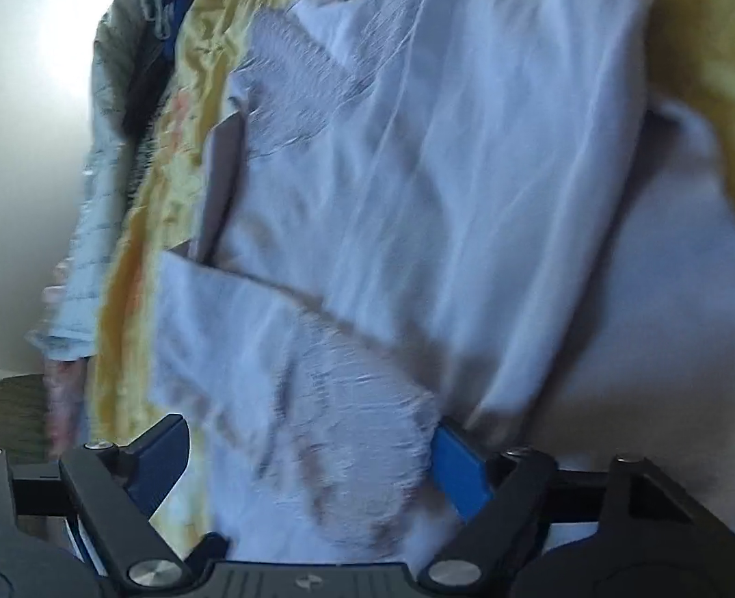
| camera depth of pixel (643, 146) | 11.2 cm |
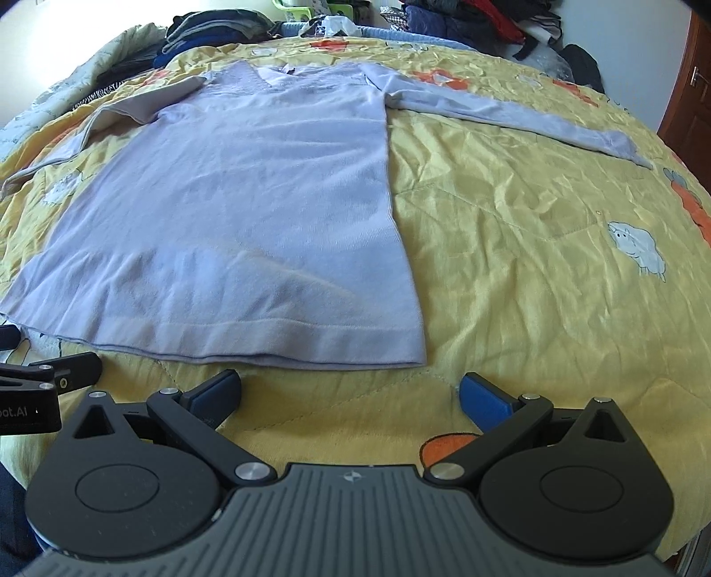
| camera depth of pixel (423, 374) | 15.9 cm |
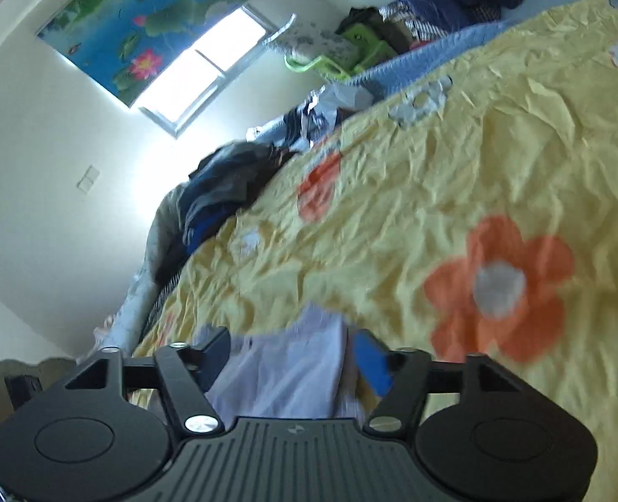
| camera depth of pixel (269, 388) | 22.8 cm |
